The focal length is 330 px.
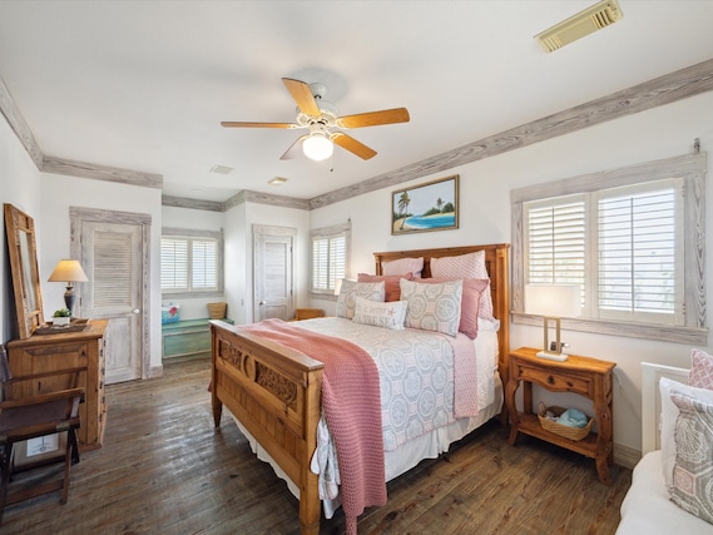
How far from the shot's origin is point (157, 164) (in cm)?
398

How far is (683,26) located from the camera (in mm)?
1855

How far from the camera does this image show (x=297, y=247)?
5.79m

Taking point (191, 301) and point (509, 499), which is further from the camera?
point (191, 301)

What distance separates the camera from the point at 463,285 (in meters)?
2.93

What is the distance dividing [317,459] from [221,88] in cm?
251

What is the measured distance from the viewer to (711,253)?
2183 mm

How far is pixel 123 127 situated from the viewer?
9.64 ft

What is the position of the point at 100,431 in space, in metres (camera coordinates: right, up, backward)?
(-2.19, -1.41, -2.71)

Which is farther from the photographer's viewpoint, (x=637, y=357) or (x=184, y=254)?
(x=184, y=254)

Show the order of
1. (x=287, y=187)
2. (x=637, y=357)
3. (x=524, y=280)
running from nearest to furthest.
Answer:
(x=637, y=357) < (x=524, y=280) < (x=287, y=187)

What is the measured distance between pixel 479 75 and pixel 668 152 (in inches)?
56.4

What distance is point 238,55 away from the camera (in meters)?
1.98

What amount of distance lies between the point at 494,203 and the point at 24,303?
4207mm

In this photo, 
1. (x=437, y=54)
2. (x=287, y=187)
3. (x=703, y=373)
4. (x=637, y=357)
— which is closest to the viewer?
(x=703, y=373)

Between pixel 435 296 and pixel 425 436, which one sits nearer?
pixel 425 436

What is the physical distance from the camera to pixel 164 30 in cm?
178

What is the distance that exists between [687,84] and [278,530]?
381 cm

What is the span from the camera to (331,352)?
6.74ft

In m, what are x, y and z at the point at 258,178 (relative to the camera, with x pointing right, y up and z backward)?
(-1.41, 1.27, -4.60)

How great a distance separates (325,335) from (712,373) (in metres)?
2.20

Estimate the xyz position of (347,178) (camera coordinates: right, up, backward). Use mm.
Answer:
(-137, 1283, -4694)

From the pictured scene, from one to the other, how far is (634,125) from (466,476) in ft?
9.31
